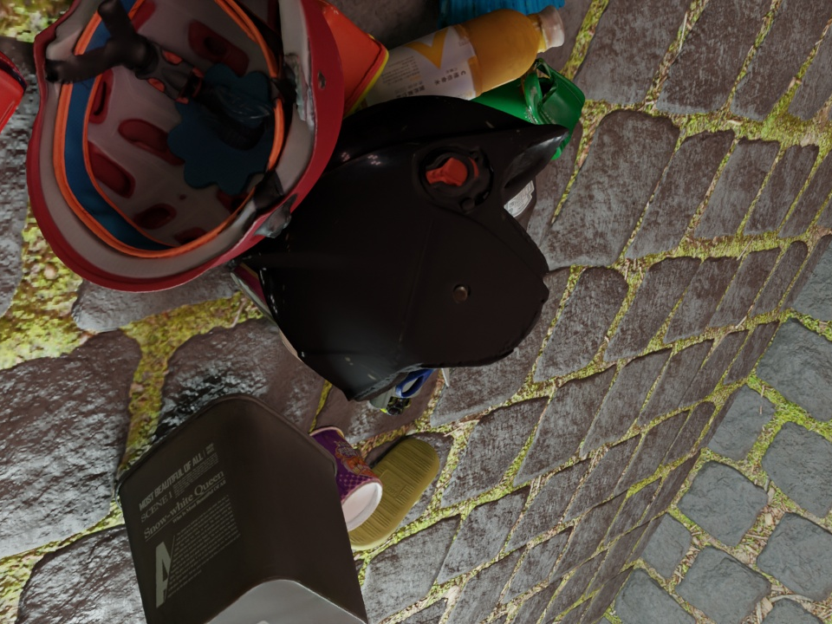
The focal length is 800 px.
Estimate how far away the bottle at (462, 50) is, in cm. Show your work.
Edges: (365, 96), (563, 29)
Physical size: about 19.1 cm
Size in the image = sqrt((563 - 365)^2 + (96 - 29)^2) = 209 px
Distance from the camera = focal length * physical size / size in the image = 800 * 19.1 / 209 = 73.1 cm
